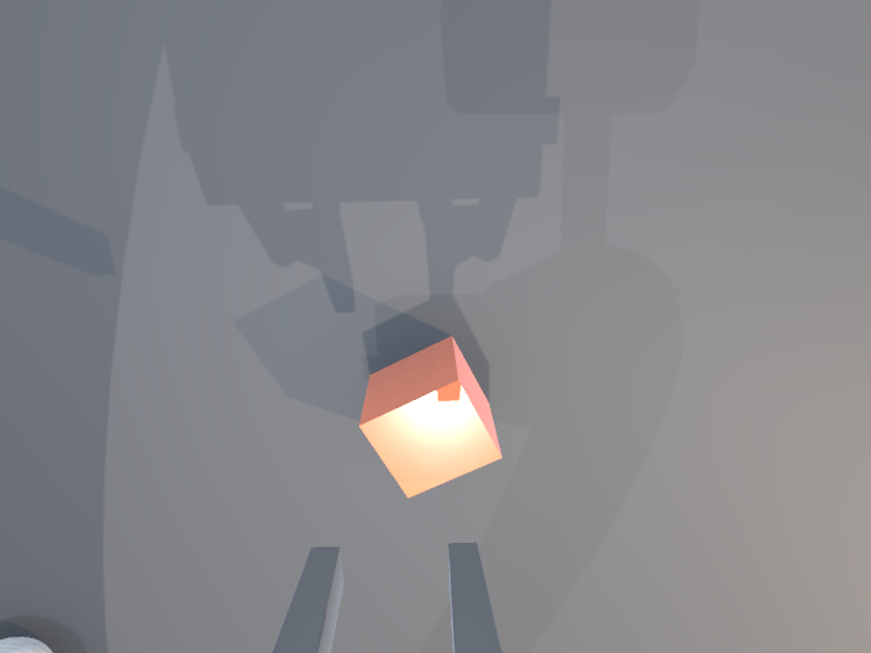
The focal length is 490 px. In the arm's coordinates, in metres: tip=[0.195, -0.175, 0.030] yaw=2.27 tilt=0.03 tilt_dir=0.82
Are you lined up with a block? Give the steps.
Block: at (429, 418)
Going straight down, the gripper lands at: (402, 449)
Offset right in the image ~ 0.009 m
Offset up in the image ~ 0.012 m
Image right, in the arm's axes = (cos(yaw), sin(yaw)) = (cos(2.27), sin(2.27)) = (-0.644, 0.765)
Image up, in the arm's axes = (-sin(yaw), cos(yaw)) = (-0.765, -0.644)
Move = offset right * image right + offset up * image up = 0.009 * (-0.644, 0.765) + 0.012 * (-0.765, -0.644) = (-0.015, -0.001) m
Target = tip + move = (0.195, -0.175) + (-0.015, -0.001) = (0.180, -0.176) m
Length of the move = sqrt((-0.015)**2 + (-0.001)**2) = 0.015 m
Lined up (within 0.02 m)? 0.015 < 0.02, so yes
